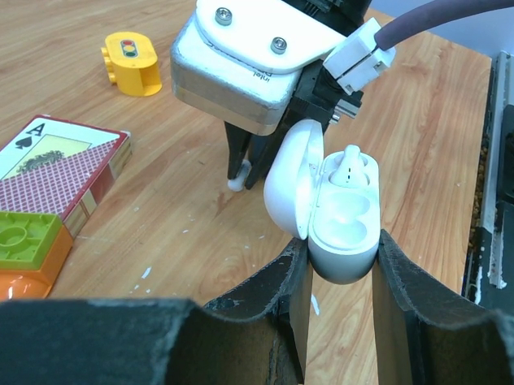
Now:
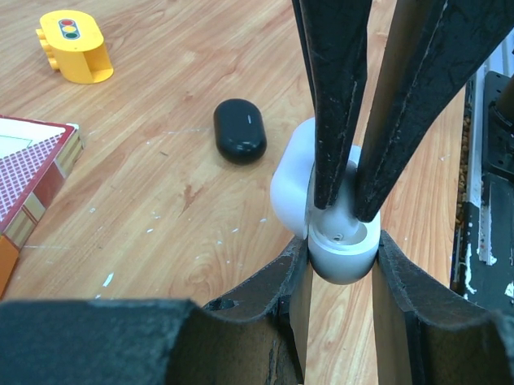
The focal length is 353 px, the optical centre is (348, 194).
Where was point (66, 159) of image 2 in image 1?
[117, 162]
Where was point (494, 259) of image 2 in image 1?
[504, 283]
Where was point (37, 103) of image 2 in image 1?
[95, 111]
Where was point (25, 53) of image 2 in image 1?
[89, 67]
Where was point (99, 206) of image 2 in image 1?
[142, 206]
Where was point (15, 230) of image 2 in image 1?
[72, 221]
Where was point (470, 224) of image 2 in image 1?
[482, 248]
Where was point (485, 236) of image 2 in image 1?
[496, 261]
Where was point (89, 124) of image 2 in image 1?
[137, 132]
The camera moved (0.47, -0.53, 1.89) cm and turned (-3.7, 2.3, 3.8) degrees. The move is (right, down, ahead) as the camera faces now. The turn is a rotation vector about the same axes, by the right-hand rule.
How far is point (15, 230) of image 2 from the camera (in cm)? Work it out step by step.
In image 1: (72, 221)
Lens distortion: small
Corrected for the turn = (72, 221) rotated by (3.7, -2.3, -3.8) degrees = (52, 218)
Disparity in x = 52 - 15 = 37 px
Pixels from centre = 52 - 348 = -296 px
Depth = (focal length * move right - pixels from centre * move ahead) / disparity = (353 * 0.47 - (-296) * 1.89) / 37 = (165.91 - (-559.44)) / 37 = 725.35 / 37 = 19.6 cm
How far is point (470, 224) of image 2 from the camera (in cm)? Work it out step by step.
In image 1: (482, 248)
Lens distortion: small
Corrected for the turn = (482, 248) rotated by (3.7, -2.3, -3.8) degrees = (468, 216)
Disparity in y = 216 - 224 = -8 px, too small to triangulate
Estimated depth ≈ 30.5 cm
